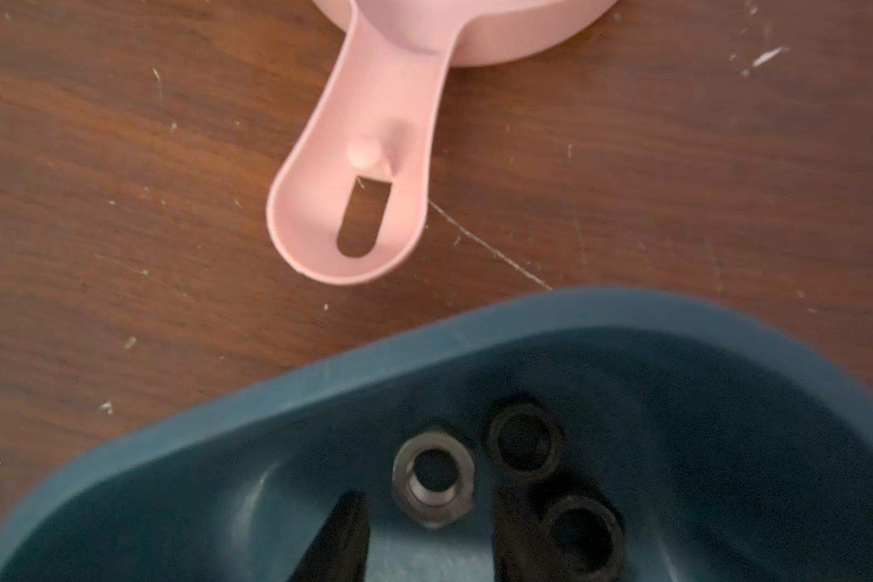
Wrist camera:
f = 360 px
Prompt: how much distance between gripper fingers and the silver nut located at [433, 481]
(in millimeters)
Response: 18

